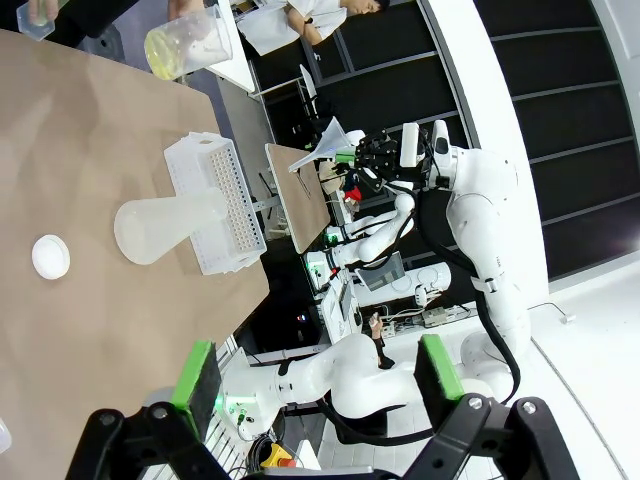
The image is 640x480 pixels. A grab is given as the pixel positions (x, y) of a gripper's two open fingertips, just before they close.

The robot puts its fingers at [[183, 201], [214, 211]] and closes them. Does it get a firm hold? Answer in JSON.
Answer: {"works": true}

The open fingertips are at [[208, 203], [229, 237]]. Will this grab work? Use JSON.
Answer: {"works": false, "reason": "finger_hits_object"}

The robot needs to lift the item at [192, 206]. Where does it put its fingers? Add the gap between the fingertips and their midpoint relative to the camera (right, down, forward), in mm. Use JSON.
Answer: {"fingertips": [[187, 190], [211, 228]], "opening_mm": 69, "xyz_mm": [-168, -52, 491]}

